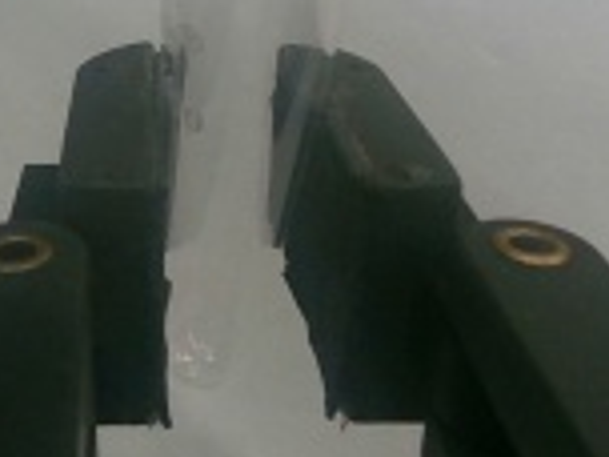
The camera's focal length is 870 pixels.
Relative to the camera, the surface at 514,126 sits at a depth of 20.1 cm.
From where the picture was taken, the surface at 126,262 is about 7.7 cm away.
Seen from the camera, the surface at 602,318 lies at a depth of 6.9 cm.
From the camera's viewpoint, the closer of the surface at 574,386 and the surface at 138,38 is the surface at 574,386.
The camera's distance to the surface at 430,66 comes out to 20.5 cm.
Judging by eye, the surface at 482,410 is 7.6 cm from the camera.
